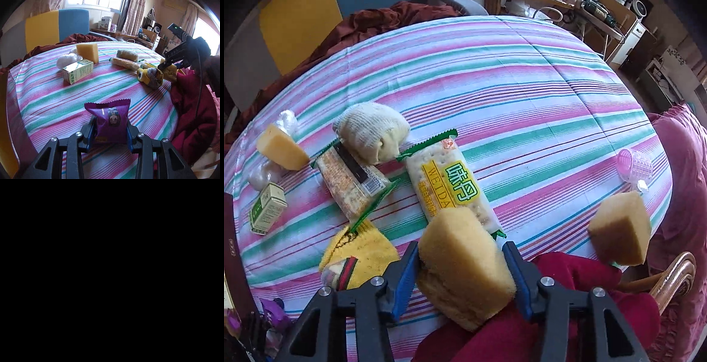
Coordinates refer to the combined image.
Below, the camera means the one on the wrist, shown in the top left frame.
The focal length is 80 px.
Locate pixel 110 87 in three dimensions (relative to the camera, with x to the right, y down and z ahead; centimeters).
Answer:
(0.3, -1.8, 18.0)

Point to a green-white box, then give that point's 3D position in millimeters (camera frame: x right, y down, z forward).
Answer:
(77, 71), at (-66, -53, 162)

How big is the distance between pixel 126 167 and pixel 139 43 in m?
1.967

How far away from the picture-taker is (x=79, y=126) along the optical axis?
11.3 cm

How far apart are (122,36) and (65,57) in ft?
3.251

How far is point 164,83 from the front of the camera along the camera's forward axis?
0.242m

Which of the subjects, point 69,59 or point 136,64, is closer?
point 69,59

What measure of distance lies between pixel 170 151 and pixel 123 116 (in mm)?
65

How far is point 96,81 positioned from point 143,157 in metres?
0.170

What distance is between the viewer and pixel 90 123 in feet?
0.319

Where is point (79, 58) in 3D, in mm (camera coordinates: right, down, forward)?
(-77, -97, 193)

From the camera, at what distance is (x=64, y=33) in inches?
23.81

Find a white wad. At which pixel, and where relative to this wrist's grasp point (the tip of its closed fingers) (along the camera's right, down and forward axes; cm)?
(66, 60), offset (-10.7, -12.4, 4.9)

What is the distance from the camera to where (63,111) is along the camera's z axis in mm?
124

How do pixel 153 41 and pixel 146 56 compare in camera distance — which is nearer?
pixel 146 56

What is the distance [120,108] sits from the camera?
0.318 ft

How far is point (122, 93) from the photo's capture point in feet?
0.573

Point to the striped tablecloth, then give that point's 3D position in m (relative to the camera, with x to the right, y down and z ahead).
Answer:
[48, 96], at (-0.120, 0.000, 0.135)

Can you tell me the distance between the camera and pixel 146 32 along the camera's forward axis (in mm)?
1527

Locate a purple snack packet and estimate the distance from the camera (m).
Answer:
(110, 121), 0.090 m

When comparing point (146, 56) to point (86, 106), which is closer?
point (86, 106)
